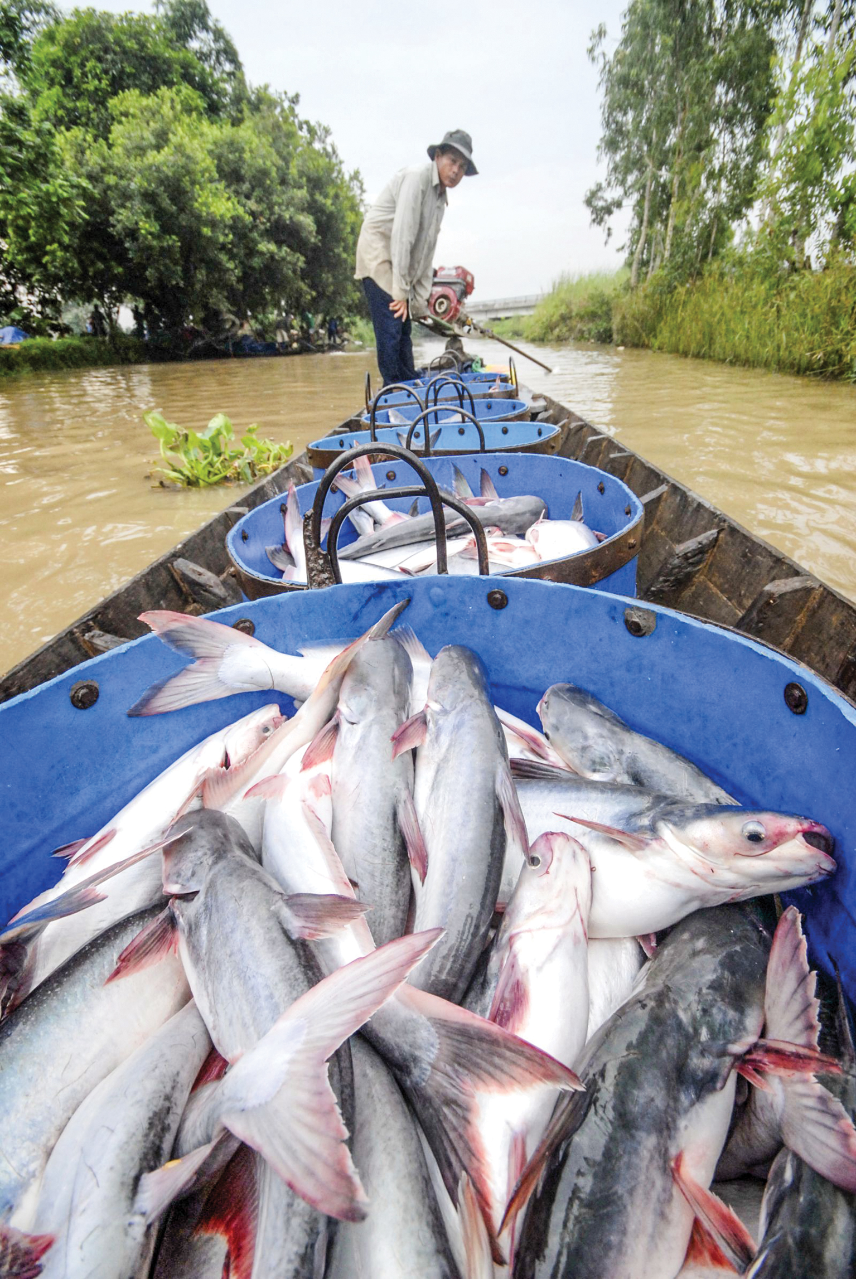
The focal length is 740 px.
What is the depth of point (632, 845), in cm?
107.3
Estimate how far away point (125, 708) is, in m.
1.32
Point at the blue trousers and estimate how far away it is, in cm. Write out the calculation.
Position in the image: (389, 337)
Edges: (368, 275), (403, 381)
Size in pixels = sqrt((403 - 368)**2 + (381 - 275)**2) = 112 px
Physical size ~ 65.0 cm
Depth = focal length * physical size / size in pixels = 740 * 65.0 / 112 = 429.5 cm
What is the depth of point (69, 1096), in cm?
94.0
